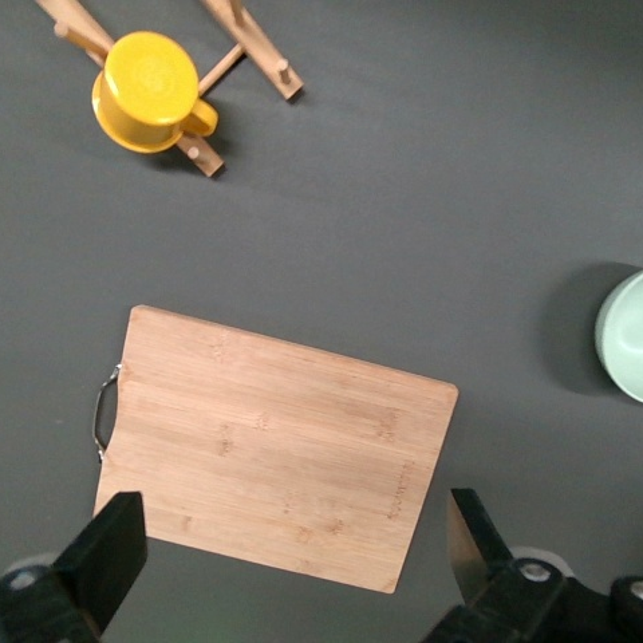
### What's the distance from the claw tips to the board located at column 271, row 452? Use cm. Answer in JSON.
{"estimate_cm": 37.3}

